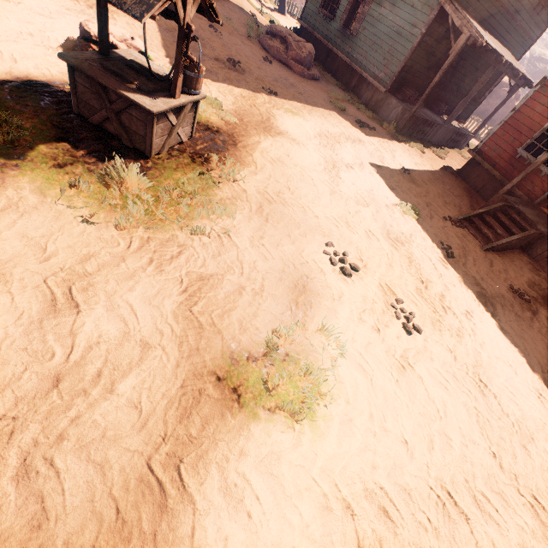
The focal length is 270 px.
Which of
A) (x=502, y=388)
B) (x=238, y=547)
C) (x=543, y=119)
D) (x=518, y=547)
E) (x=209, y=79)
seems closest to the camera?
(x=238, y=547)

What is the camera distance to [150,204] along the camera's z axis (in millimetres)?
3840

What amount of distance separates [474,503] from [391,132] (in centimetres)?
1238

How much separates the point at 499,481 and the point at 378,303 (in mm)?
2489

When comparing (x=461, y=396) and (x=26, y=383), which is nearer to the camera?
(x=26, y=383)

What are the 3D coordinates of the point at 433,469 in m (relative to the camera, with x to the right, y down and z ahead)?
(1.75, 2.14, 3.00)

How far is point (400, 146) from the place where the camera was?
35.3 feet

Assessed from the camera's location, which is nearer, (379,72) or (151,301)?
(151,301)

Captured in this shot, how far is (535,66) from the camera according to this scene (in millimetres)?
51062

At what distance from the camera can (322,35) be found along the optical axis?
14406 mm

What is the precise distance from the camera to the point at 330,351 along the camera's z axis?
11.1ft

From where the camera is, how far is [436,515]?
2730 millimetres

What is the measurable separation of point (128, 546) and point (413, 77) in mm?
16366

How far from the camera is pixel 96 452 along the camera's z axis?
206cm

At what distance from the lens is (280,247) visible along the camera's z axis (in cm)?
424

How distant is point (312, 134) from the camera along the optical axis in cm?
788

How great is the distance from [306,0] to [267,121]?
13.3 m

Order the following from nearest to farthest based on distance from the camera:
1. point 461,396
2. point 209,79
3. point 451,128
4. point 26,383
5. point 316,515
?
point 26,383 → point 316,515 → point 461,396 → point 209,79 → point 451,128

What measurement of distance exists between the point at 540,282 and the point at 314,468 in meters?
8.32

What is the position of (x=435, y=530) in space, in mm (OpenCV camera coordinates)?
(1553, 2468, 2637)

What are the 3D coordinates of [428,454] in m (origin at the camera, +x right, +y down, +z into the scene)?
(1.75, 2.04, 3.11)

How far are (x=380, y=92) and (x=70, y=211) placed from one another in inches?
546
